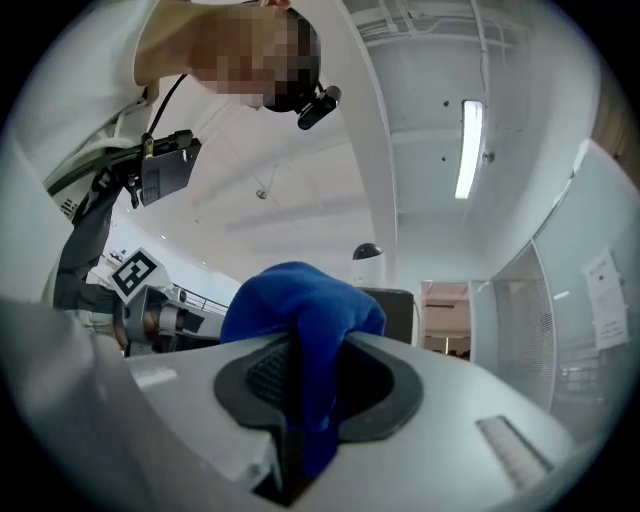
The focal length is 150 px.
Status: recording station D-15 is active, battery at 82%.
- Compare the spot at (323, 314) with the spot at (292, 179): which one is closer to the camera?
- The spot at (323, 314) is nearer.
- How much distance separates the camera from the cloth located at (299, 314) in feet?
- Roughly 0.3ft from the viewpoint.
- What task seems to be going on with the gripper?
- Handling a blue cloth
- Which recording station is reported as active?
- The active recording station is D-15.
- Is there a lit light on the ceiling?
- Yes, a long white light is lit on the ceiling.
- Depth to the spot at (287, 231), please. [feet]
- The camera is 11.9ft from the spot at (287, 231).
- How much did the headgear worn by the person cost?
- I can't tell from the photo how much the headgear cost.
- the depth at the spot at (438, 174) in feet?
- Estimated at 6.8ft.
